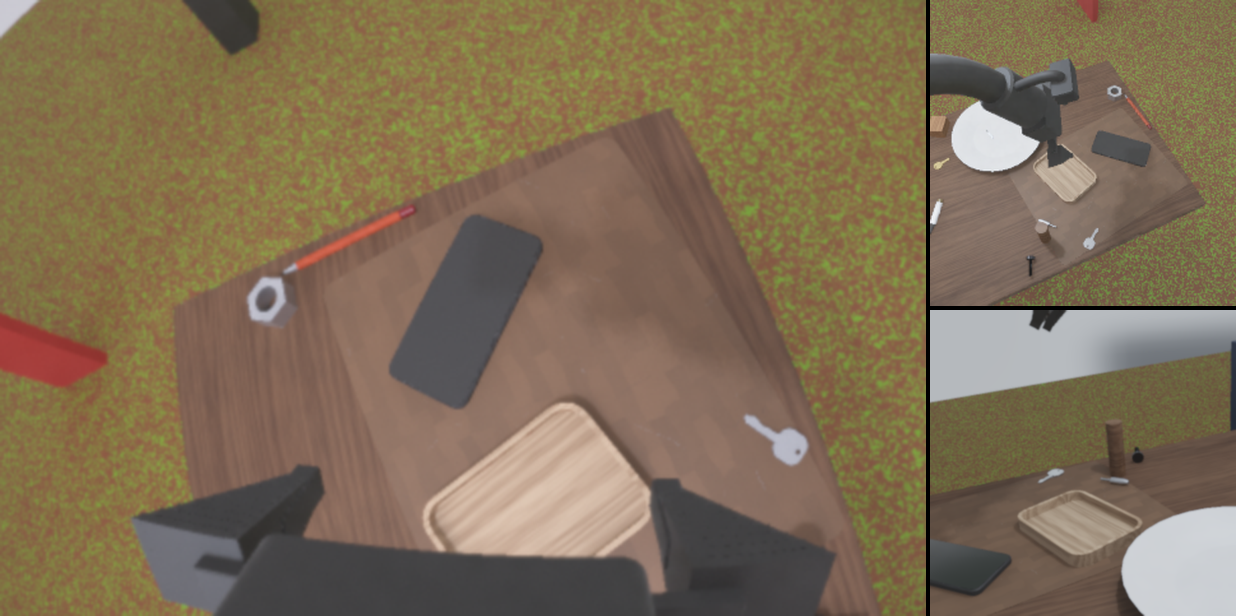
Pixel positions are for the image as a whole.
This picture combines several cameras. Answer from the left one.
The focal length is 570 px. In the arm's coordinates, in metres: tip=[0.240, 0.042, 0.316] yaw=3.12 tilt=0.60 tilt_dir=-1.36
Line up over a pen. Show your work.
Pen: at (351, 238)
Where the gripper would land if lowered vertically: (575, 488)
Gap right in the picture ≈ -0.194 m
Gap up in the picture ≈ 0.200 m
Picture right, in the arm's axes = (cos(yaw), sin(yaw)) = (cos(3.12), sin(3.12)) = (-1.000, 0.022)
Picture up, in the arm's axes = (-sin(yaw), cos(yaw)) = (-0.022, -1.000)
Move = gap right × picture right + gap up × picture up = -0.194 × (-1.000, 0.022) + 0.200 × (-0.022, -1.000) = (0.190, -0.204) m
Target = tip + move = (0.240, 0.042) + (0.190, -0.204) = (0.430, -0.162) m
Length of the move = √(0.190² + (-0.204)²) = 0.279 m
Lined up already (within 0.02 m)? 0.279 ≥ 0.02, so no
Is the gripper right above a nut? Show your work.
Nut: at (264, 300)
Where the gripper would land if lowered vertically: (575, 488)
Gap right in the picture ≈ -0.279 m
Gap up in the picture ≈ 0.146 m
Picture right, in the arm's axes = (cos(yaw), sin(yaw)) = (cos(3.12), sin(3.12)) = (-1.000, 0.022)
Picture up, in the arm's axes = (-sin(yaw), cos(yaw)) = (-0.022, -1.000)
Move = gap right × picture right + gap up × picture up = -0.279 × (-1.000, 0.022) + 0.146 × (-0.022, -1.000) = (0.276, -0.152) m
Target = tip + move = (0.240, 0.042) + (0.276, -0.152) = (0.516, -0.110) m
Length of the move = √(0.276² + (-0.152)²) = 0.315 m
Lined up (within 0.02 m)? 0.315 ≥ 0.02, so no
